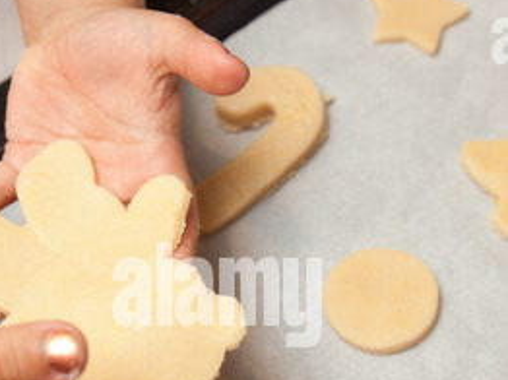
**Need depth of the raw sugar cookie dough at [268, 148] from the camera.**
18.7 in

